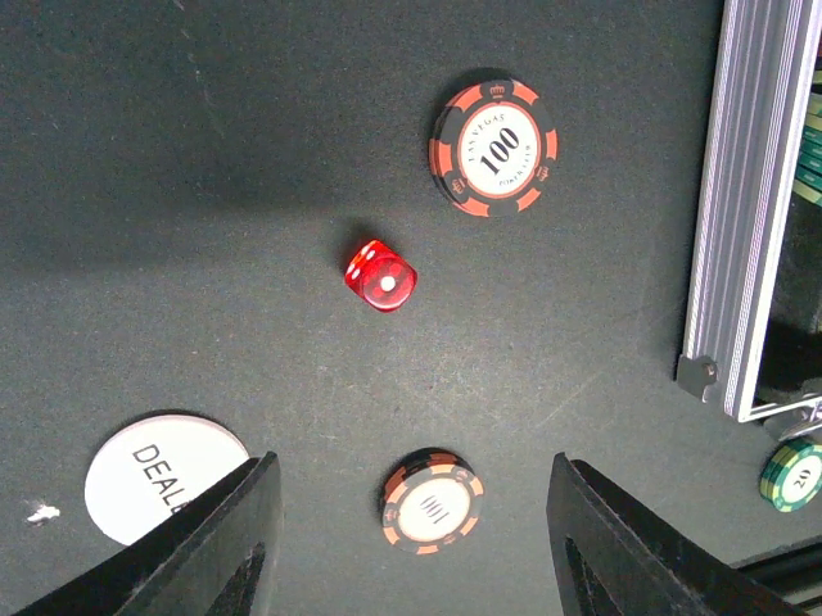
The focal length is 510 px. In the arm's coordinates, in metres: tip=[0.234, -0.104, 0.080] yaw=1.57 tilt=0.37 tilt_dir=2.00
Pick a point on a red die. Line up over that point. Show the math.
Red die: pixel (379, 275)
Where the gripper would land: (340, 352)
Offset right in the image ≈ 0.009 m
Offset up in the image ≈ 0.028 m
Image right, in the arm's axes = (cos(yaw), sin(yaw)) = (cos(1.57), sin(1.57)) = (0.001, 1.000)
Image up, in the arm's axes = (-sin(yaw), cos(yaw)) = (-1.000, 0.001)
Move = offset right × image right + offset up × image up = 0.009 × (0.001, 1.000) + 0.028 × (-1.000, 0.001) = (-0.028, 0.009) m
New position = tip + move = (0.234, -0.104) + (-0.028, 0.009) = (0.206, -0.095) m
Length of the move = √((-0.028)² + 0.009²) = 0.029 m
Lined up before the move (within 0.02 m)? 0.029 ≥ 0.02, so no
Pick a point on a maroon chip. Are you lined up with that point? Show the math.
Maroon chip: pixel (432, 501)
Where the gripper would land: (340, 352)
Offset right in the image ≈ 0.029 m
Offset up in the image ≈ -0.060 m
Image right, in the arm's axes = (cos(yaw), sin(yaw)) = (cos(1.57), sin(1.57)) = (0.001, 1.000)
Image up, in the arm's axes = (-sin(yaw), cos(yaw)) = (-1.000, 0.001)
Move = offset right × image right + offset up × image up = 0.029 × (0.001, 1.000) + (-0.060) × (-1.000, 0.001) = (0.060, 0.029) m
New position = tip + move = (0.234, -0.104) + (0.060, 0.029) = (0.294, -0.075) m
Length of the move = √(0.060² + 0.029²) = 0.067 m
Lined up (within 0.02 m)? 0.067 ≥ 0.02, so no
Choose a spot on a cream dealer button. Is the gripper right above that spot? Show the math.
Cream dealer button: pixel (167, 475)
Where the gripper would land: (340, 352)
Offset right in the image ≈ -0.056 m
Offset up in the image ≈ -0.033 m
Image right, in the arm's axes = (cos(yaw), sin(yaw)) = (cos(1.57), sin(1.57)) = (0.001, 1.000)
Image up, in the arm's axes = (-sin(yaw), cos(yaw)) = (-1.000, 0.001)
Move = offset right × image right + offset up × image up = -0.056 × (0.001, 1.000) + (-0.033) × (-1.000, 0.001) = (0.033, -0.056) m
New position = tip + move = (0.234, -0.104) + (0.033, -0.056) = (0.267, -0.160) m
Length of the move = √(0.033² + (-0.056)²) = 0.065 m
Lined up (within 0.02 m)? 0.065 ≥ 0.02, so no
